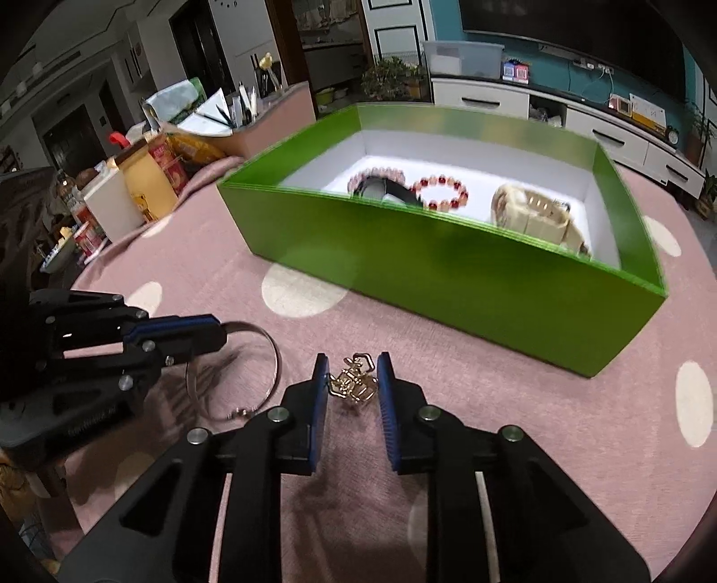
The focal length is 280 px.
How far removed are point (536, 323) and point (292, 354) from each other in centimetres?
13.5

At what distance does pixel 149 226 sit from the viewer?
34.1cm

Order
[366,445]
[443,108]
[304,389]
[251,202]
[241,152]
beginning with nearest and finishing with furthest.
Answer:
1. [304,389]
2. [366,445]
3. [251,202]
4. [443,108]
5. [241,152]

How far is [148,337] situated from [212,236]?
0.193 meters

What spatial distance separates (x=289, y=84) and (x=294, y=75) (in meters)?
0.112

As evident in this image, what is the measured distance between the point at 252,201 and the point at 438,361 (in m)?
0.150

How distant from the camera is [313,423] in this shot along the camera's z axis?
0.258ft

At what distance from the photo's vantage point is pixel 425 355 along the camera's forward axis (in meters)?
0.145

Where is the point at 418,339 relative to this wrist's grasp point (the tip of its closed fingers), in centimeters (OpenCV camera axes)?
(3.5, -0.9, 2.3)

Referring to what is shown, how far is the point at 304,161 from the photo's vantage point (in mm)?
247

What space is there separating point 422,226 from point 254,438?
3.87 inches

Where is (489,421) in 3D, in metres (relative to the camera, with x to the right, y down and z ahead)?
(0.066, 0.064, 0.113)

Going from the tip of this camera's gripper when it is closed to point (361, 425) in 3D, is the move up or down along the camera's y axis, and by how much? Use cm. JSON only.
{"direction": "down", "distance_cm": 3.0}

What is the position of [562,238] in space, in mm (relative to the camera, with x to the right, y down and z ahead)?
(145, -37, 150)

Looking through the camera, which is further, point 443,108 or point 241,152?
point 241,152

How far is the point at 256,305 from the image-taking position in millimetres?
192

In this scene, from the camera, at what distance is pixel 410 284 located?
0.143 meters

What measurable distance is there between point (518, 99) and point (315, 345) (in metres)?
1.745

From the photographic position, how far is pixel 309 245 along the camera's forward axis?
6.67 inches

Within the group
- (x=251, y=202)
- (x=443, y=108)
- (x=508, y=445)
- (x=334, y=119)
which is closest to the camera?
(x=508, y=445)

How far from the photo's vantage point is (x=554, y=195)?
21.7 centimetres

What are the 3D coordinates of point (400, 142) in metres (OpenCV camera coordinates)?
(0.054, -0.173, 0.287)

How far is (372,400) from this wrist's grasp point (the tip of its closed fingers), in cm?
2.1

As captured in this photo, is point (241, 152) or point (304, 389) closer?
point (304, 389)

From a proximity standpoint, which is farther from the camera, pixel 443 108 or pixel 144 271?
pixel 144 271

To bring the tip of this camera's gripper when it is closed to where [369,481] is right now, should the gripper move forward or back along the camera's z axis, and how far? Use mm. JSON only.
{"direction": "back", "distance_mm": 23}

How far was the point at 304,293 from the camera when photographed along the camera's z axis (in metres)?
0.191
